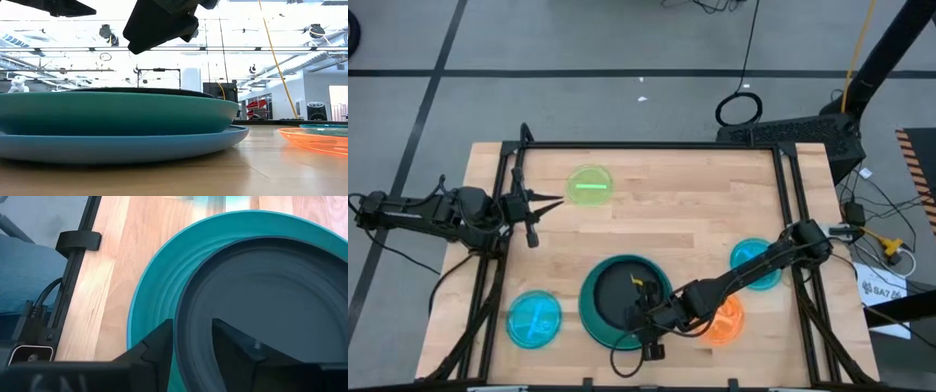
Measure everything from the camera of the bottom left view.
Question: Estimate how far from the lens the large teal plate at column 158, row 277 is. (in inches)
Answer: 7.3 in

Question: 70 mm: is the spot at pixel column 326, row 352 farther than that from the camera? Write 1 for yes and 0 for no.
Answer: 1

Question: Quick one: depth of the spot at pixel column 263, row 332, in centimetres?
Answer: 16.9 cm

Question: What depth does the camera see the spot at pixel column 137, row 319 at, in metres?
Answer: 0.170 m

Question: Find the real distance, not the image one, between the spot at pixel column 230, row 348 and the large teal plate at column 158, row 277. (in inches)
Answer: 4.8 in

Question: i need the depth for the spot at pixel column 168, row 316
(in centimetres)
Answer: 18.3 cm

